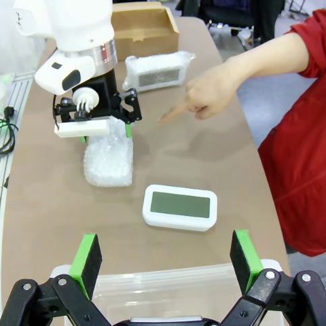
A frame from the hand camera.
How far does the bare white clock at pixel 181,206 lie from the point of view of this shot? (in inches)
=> Around 17.6 inches.
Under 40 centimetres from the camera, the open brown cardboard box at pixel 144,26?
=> No
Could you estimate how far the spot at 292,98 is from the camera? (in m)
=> 1.960 metres.
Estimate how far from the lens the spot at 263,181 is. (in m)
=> It's roughly 0.527 metres from the lens.
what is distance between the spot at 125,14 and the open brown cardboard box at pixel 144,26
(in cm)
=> They're about 8.8 centimetres apart.
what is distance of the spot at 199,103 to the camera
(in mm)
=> Somewhere near 433 millimetres.
